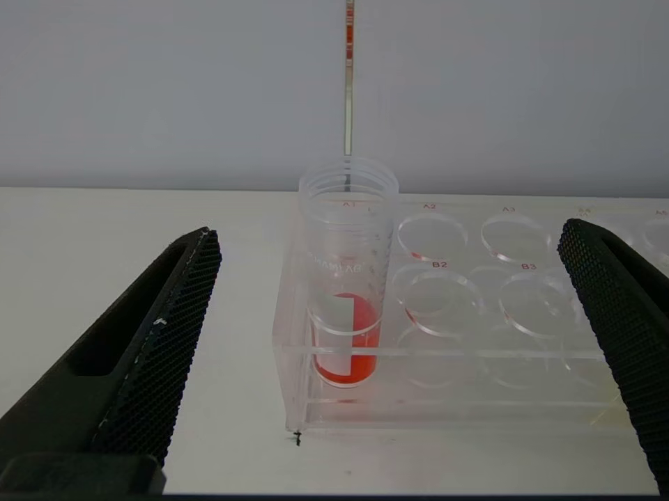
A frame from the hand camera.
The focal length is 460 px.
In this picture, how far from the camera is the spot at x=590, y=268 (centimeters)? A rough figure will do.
roughly 11 cm
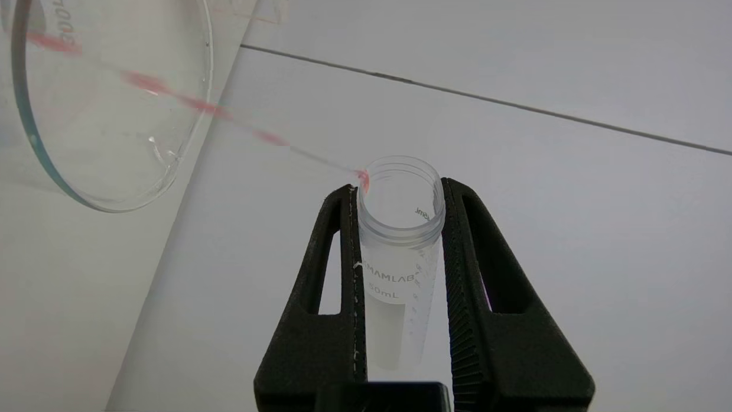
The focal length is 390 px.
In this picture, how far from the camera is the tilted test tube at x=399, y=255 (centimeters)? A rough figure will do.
roughly 15 cm
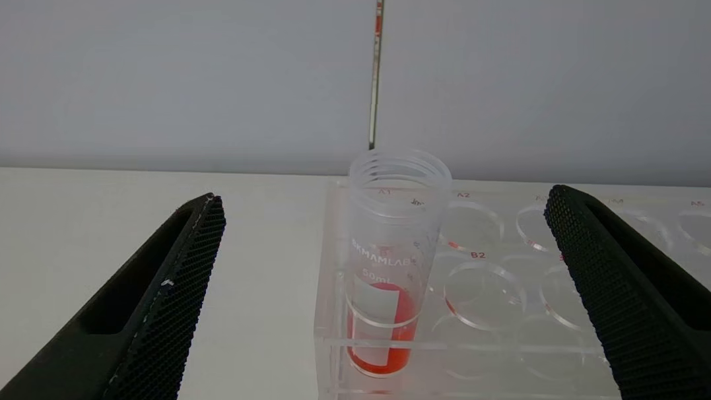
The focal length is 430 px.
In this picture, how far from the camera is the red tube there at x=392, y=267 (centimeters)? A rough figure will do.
roughly 14 cm
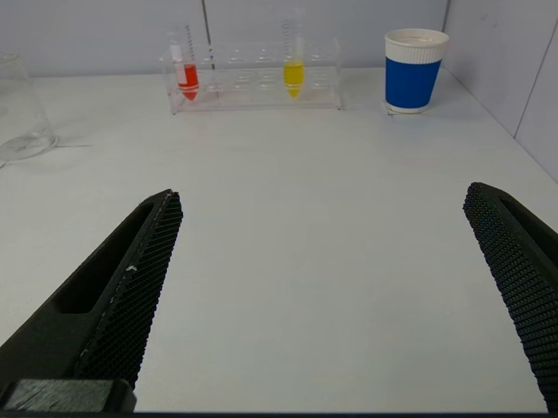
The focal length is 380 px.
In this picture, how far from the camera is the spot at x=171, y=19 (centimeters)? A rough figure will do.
roughly 64 cm
